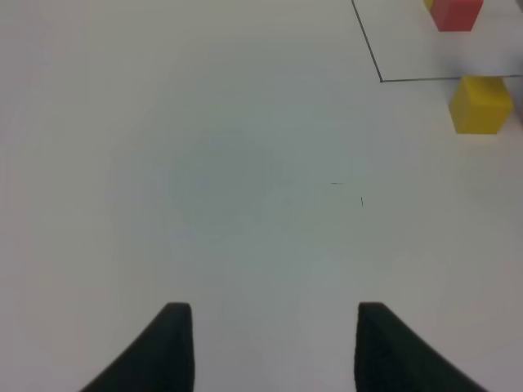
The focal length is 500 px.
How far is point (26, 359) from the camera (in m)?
0.277
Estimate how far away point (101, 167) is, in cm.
37.4
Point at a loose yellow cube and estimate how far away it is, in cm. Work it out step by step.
Location: (481, 104)
Opposite edges: (449, 104), (512, 106)
Apparent size = √((512 − 449)² + (106 − 104)²) = 63 px
Real size ≈ 5.0 cm
Distance from the camera = focal length × real size / apparent size = 500 × 5.0 / 63 = 39.7 cm
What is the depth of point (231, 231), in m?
0.337
